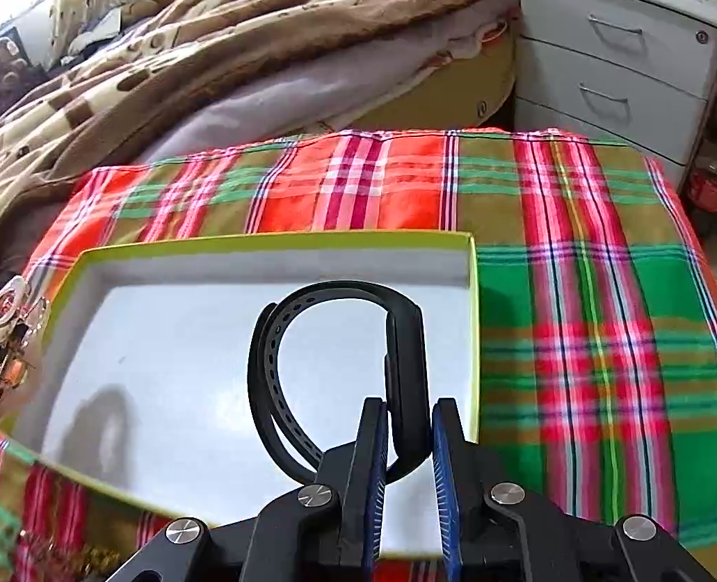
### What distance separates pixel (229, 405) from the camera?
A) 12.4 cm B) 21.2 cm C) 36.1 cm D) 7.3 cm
B) 21.2 cm

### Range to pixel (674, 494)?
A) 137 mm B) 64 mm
A) 137 mm

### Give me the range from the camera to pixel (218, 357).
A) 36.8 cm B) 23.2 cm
B) 23.2 cm

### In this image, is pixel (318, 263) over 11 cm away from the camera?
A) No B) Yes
B) Yes

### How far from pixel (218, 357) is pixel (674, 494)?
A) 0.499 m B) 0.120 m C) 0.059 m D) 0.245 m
D) 0.245 m

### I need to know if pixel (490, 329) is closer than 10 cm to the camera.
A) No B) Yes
A) No

